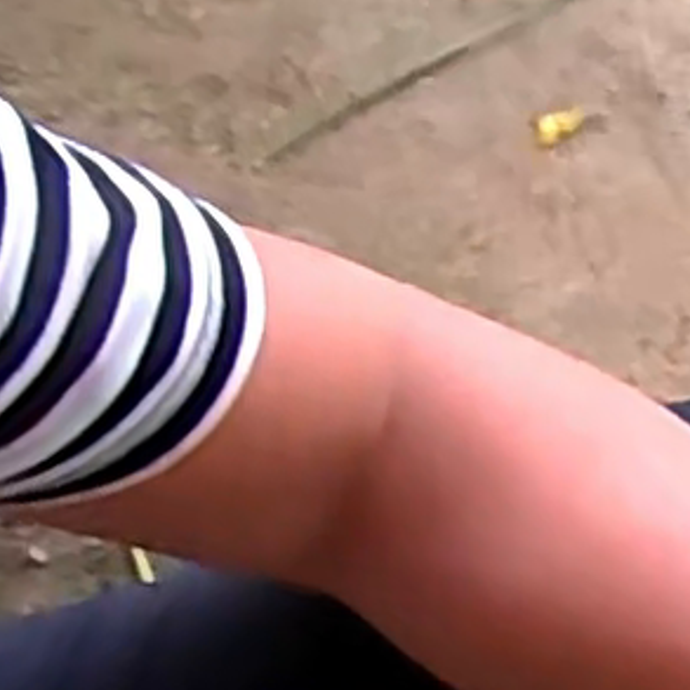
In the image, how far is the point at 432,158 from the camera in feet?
2.960

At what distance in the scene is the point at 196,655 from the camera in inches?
18.42

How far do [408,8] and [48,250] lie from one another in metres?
0.706

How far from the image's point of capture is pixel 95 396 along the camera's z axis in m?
0.305

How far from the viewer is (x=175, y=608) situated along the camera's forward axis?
1.560 feet

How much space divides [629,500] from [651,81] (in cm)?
62.8

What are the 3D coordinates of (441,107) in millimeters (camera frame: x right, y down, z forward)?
(57, -142, 919)

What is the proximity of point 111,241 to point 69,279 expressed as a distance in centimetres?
1.3

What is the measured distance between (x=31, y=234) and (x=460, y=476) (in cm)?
11.7

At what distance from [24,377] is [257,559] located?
0.105 m

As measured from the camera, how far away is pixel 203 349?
0.323m

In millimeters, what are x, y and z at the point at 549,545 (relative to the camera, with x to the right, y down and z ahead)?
(46, 45, 353)

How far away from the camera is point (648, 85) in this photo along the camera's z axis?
3.081ft

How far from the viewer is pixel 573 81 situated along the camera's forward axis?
0.968m

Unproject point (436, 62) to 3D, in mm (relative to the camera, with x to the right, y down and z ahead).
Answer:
(56, -172, 937)

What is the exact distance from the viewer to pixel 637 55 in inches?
37.52

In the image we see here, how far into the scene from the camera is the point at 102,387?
305mm

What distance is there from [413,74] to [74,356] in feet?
2.199
